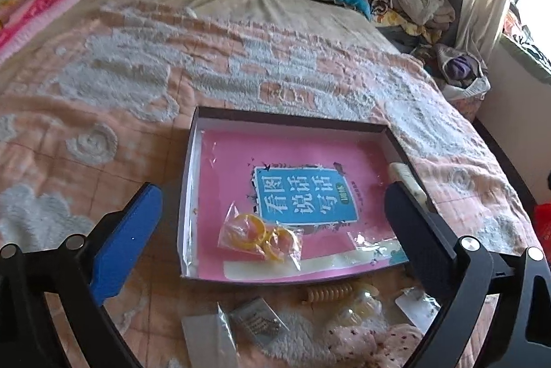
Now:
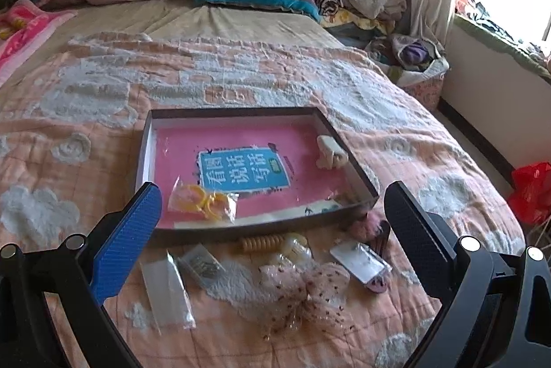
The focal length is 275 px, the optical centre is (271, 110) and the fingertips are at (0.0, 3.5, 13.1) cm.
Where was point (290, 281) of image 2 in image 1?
[362, 343]
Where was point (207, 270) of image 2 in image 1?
[266, 329]
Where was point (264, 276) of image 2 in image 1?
[329, 333]
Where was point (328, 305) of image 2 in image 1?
[391, 364]
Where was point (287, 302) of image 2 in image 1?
[353, 364]
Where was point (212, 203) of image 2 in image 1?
[274, 241]
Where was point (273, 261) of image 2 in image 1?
[340, 314]
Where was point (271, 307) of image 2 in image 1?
out of view
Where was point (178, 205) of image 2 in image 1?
[230, 241]
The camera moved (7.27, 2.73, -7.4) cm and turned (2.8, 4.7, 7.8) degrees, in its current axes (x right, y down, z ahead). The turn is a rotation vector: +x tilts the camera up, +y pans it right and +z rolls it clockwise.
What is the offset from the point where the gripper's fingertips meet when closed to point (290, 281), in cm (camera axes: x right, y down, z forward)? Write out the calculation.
Match in image 1: (362, 343)
Lens distortion: too large to triangulate
Estimated depth ~ 22.9 cm
Right of the camera ~ 1.9 cm
Down from the camera ~ 16.6 cm
Offset = (right, down, depth) - fingertips = (1.9, 16.6, 22.9) - (0.0, 3.5, 13.1) = (1.9, 13.1, 9.8) cm
Would closing now pinch that exact spot? no
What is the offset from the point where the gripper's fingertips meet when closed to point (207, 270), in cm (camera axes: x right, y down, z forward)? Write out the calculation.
Match in image 1: (266, 329)
Lens distortion: too large to triangulate
Estimated depth ~ 23.8 cm
Right of the camera ~ -6.5 cm
Down from the camera ~ 16.1 cm
Offset = (right, down, depth) - fingertips = (-6.5, 16.1, 23.8) - (0.0, 3.5, 13.1) = (-6.5, 12.6, 10.7) cm
Would closing now pinch that exact spot? no
